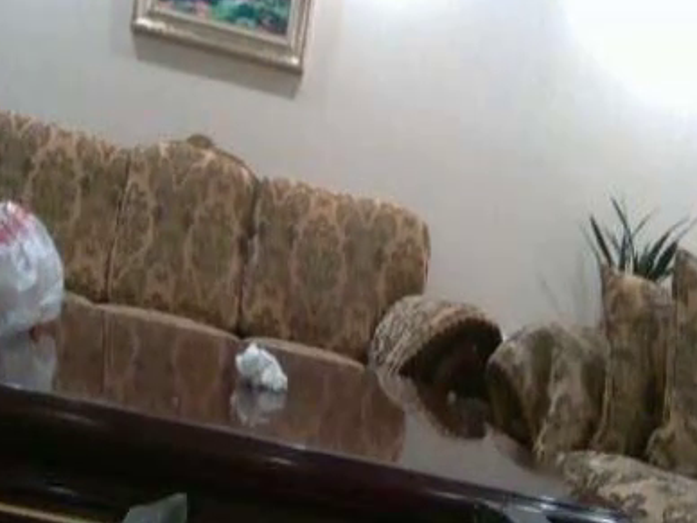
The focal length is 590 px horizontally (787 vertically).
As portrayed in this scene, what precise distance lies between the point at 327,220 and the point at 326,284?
0.702 feet

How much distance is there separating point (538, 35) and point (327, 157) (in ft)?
3.736

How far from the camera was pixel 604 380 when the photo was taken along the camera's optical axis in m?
1.642

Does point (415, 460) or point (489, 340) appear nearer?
point (415, 460)

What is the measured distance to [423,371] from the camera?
1907 mm

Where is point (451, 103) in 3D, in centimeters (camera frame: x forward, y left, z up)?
(297.9, -49.7, 57.5)

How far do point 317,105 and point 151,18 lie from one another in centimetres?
83.9

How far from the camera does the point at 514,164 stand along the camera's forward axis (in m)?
3.021

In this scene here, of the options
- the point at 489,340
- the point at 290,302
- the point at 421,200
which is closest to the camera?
the point at 489,340

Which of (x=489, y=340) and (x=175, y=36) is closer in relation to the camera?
(x=489, y=340)

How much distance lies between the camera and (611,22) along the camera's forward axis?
10.192 feet

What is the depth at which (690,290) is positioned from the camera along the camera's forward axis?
1540mm

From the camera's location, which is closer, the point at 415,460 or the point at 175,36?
the point at 415,460

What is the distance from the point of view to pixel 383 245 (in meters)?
2.559

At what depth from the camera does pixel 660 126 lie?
10.295ft

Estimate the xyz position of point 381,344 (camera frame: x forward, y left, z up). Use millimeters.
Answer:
(2281, -125, -243)

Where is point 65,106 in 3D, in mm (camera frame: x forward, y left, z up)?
(2695, 1340, 549)

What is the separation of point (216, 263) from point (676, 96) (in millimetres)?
2392

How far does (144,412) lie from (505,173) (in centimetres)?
263.7

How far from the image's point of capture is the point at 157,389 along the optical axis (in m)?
0.726

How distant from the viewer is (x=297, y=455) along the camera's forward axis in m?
0.631

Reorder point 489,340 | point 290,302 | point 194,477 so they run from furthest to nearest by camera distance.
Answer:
point 290,302 → point 489,340 → point 194,477

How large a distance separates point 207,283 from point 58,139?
2.597 ft
